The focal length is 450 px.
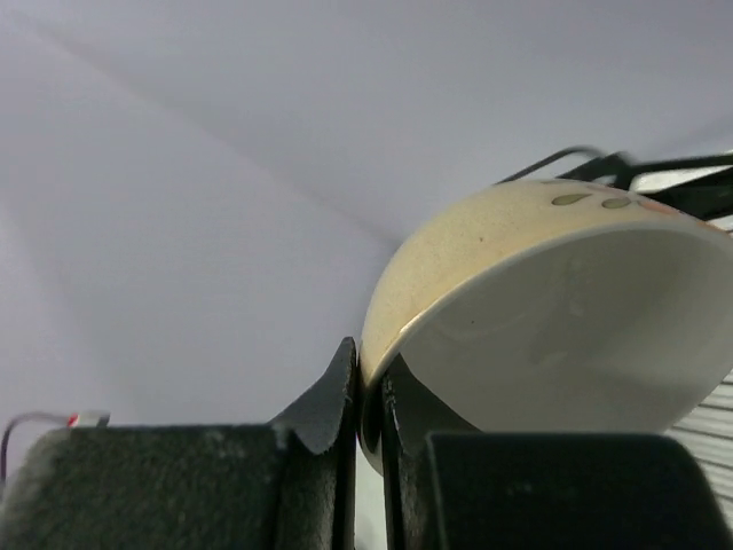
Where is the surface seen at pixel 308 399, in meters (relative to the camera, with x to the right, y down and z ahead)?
(-0.014, 0.024, 0.092)

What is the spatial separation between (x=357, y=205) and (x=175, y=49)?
43.1 centimetres

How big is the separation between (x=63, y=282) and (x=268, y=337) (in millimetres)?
395

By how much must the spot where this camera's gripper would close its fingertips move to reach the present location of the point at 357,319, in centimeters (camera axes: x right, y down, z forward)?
(-4.0, 6.7, 88.8)

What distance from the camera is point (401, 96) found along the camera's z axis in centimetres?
58.7

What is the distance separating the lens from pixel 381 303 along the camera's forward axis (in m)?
0.118

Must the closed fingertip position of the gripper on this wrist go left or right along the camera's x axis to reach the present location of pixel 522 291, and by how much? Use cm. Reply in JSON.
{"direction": "right", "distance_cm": 5.5}

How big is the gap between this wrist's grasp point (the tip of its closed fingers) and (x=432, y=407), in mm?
64

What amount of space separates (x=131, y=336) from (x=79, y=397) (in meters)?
0.138

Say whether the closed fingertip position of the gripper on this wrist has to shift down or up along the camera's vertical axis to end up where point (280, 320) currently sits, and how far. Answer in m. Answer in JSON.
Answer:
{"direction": "down", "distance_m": 0.064}

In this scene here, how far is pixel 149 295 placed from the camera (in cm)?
88.6

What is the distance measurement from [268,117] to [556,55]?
50.6 cm

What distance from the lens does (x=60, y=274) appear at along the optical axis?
827 mm

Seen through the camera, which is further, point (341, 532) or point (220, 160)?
point (220, 160)

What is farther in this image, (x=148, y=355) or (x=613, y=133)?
(x=148, y=355)

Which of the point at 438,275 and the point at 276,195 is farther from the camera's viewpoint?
the point at 276,195

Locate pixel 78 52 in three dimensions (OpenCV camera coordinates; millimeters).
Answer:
(-549, -424, 821)

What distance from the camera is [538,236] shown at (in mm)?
96

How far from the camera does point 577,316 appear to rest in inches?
6.48

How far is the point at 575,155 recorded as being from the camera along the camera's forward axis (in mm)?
349

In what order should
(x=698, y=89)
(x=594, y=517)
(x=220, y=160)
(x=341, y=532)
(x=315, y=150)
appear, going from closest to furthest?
(x=594, y=517), (x=341, y=532), (x=698, y=89), (x=315, y=150), (x=220, y=160)

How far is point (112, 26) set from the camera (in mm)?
713

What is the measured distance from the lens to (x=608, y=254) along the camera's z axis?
146mm

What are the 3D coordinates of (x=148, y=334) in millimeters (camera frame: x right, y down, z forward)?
(-447, 102, 879)

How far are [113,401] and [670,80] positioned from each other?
974 mm

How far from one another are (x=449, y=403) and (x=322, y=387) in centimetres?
8.3

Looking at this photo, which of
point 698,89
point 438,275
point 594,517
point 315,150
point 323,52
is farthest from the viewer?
point 315,150
